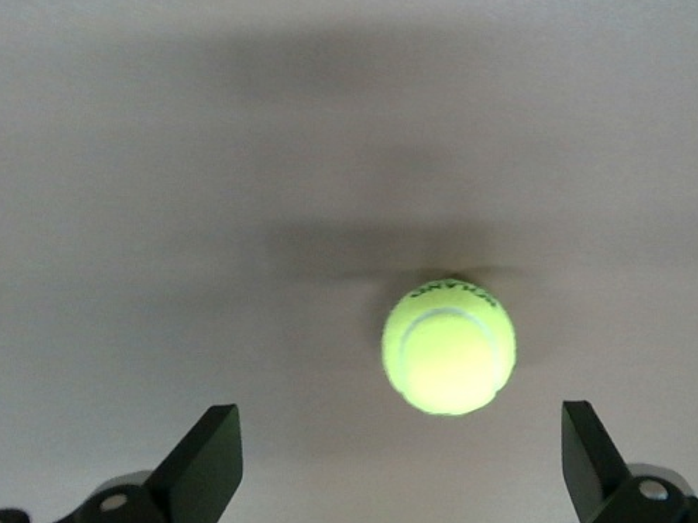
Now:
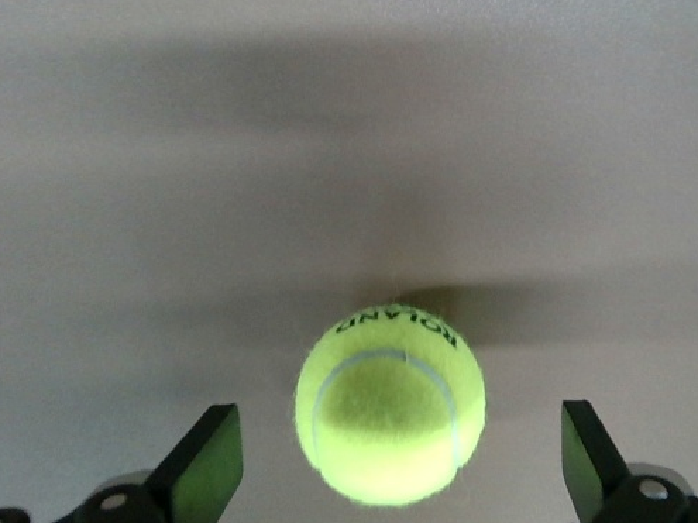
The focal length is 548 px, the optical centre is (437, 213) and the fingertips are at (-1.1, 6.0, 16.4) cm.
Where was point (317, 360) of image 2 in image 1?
[399, 316]
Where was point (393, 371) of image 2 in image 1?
[453, 323]
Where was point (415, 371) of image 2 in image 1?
[468, 324]
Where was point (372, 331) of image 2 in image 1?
[438, 297]
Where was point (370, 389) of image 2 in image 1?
[438, 336]
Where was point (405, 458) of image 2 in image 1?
[460, 381]
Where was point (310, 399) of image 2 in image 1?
[396, 342]
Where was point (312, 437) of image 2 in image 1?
[397, 369]
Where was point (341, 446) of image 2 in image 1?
[419, 374]
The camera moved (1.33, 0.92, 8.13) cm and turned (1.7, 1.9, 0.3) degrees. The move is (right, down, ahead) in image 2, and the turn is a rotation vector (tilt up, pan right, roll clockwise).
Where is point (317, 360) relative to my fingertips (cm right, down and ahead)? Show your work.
In image 1: (399, 316)
Lens distortion: small
Without the rotation = (399, 316) rotated by (-1.7, -1.9, -0.3) degrees = (381, 334)
Disparity in x = 381 - 317 = 64 px
Pixels from centre = 381 - 437 = -56 px
Depth = (focal length * move right - pixels from centre * move ahead) / disparity = (548 * 1.33 - (-56) * 8.13) / 64 = (728.84 - (-455.28)) / 64 = 1184.12 / 64 = 18.5 cm
Right of the camera = (x - centre x) * depth / focal length = (317 - 437) * 18.5 / 548 = -4.1 cm
Down from the camera = (y - centre y) * depth / focal length = (360 - 213) * 18.5 / 548 = 5.0 cm
From the fingertips = (right, down, depth) - fingertips = (-4.1, 5.0, 18.5) - (-1.1, 6.0, 16.4) = (-3.0, -1.0, 2.1) cm
Would closing now pinch that exact spot? no
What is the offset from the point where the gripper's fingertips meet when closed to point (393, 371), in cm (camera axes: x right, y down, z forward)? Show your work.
In image 1: (453, 323)
Lens distortion: small
Without the rotation = (453, 323) rotated by (-1.7, -1.9, -0.3) degrees = (435, 340)
Disparity in x = 435 - 393 = 42 px
Pixels from centre = 435 - 437 = -2 px
Depth = (focal length * move right - pixels from centre * move ahead) / disparity = (548 * 1.33 - (-2) * 8.13) / 42 = (728.84 - (-16.26)) / 42 = 745.1 / 42 = 17.7 cm
Right of the camera = (x - centre x) * depth / focal length = (393 - 437) * 17.7 / 548 = -1.4 cm
Down from the camera = (y - centre y) * depth / focal length = (371 - 213) * 17.7 / 548 = 5.1 cm
From the fingertips = (right, down, depth) - fingertips = (-1.4, 5.1, 17.7) - (-1.1, 6.0, 16.4) = (-0.3, -0.9, 1.3) cm
Would closing now pinch that exact spot? maybe
